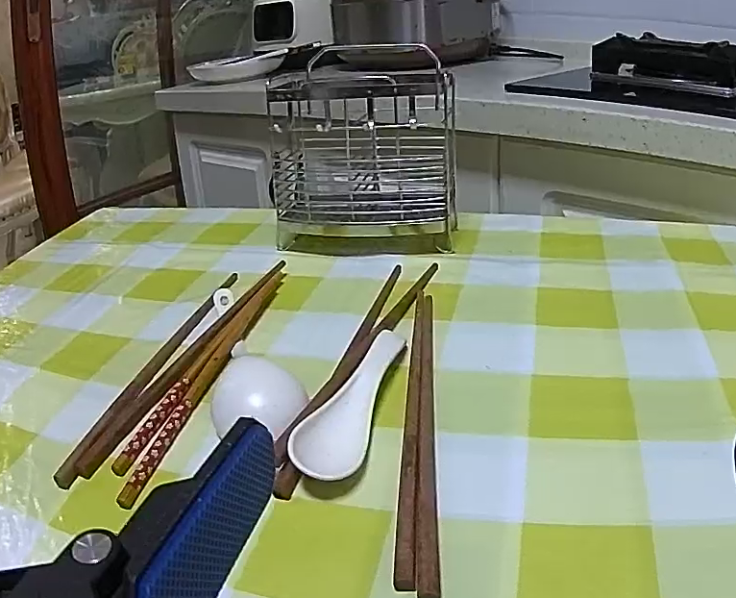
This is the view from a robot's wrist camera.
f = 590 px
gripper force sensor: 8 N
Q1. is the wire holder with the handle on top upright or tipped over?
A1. upright

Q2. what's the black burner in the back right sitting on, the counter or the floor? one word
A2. counter

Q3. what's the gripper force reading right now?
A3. 8 N

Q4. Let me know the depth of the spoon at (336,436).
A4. 11.5 inches

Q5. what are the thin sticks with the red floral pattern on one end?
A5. a pair of chopsticks

